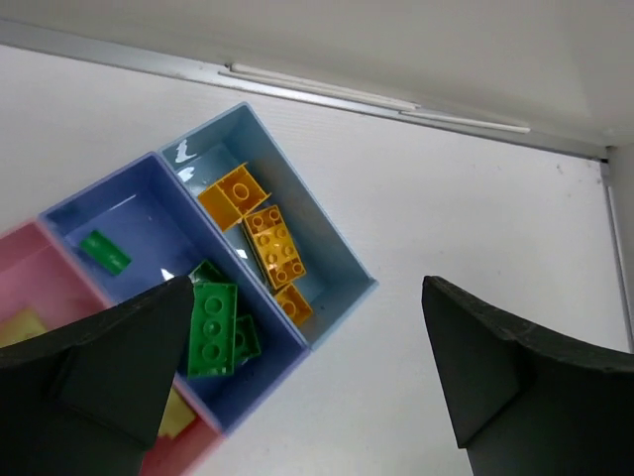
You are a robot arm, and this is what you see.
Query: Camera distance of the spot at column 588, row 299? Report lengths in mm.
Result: Around 538 millimetres
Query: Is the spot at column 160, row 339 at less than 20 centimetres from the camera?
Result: Yes
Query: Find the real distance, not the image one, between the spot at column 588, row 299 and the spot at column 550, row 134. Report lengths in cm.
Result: Around 24.6 centimetres
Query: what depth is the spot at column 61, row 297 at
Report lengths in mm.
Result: Around 263 millimetres
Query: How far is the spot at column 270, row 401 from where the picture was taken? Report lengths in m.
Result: Around 0.321 metres
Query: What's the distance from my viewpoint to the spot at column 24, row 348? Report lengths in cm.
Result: Around 8.2 centimetres
